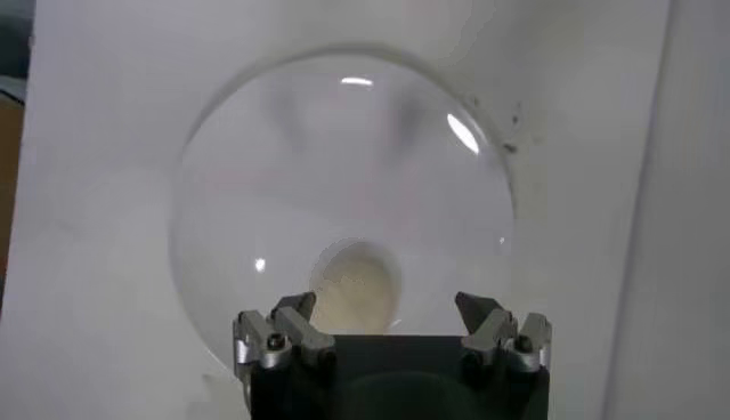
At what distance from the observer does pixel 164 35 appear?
329 millimetres

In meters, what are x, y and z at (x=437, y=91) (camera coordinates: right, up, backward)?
(0.060, 0.106, -0.331)

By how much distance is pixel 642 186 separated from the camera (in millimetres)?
392

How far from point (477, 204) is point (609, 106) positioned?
0.590ft

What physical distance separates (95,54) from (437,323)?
1.297 ft

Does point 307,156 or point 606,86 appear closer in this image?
point 307,156

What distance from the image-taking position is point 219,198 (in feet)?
1.091

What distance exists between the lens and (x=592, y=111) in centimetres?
38.0

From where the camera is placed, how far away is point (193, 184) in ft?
1.064

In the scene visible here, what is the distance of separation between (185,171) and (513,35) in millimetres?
334

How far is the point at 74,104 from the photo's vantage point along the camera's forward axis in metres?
0.324

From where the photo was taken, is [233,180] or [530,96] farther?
[530,96]

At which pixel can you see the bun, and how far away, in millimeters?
[356, 281], 359 millimeters

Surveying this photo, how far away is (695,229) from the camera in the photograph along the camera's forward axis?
0.365 meters

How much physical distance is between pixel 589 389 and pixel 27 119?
603mm

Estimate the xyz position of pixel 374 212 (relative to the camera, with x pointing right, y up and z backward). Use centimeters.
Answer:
(0.5, -0.1, -35.7)

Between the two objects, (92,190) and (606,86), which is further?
(606,86)

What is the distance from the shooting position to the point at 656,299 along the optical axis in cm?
37.8
